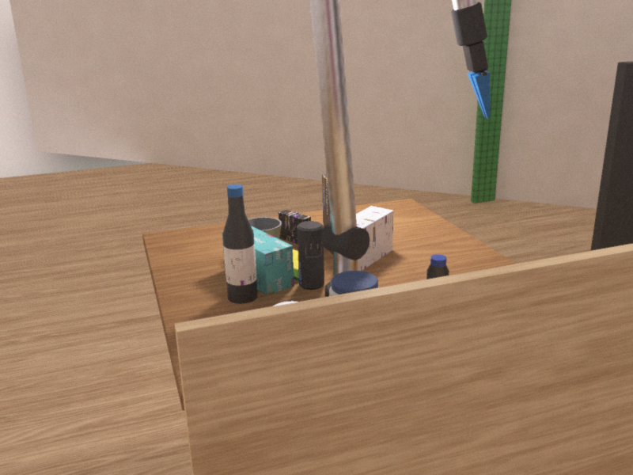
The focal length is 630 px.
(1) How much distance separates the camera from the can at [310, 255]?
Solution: 4 ft
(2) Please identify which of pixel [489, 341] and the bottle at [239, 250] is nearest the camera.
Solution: pixel [489, 341]
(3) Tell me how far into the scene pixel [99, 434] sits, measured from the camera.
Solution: 7 ft
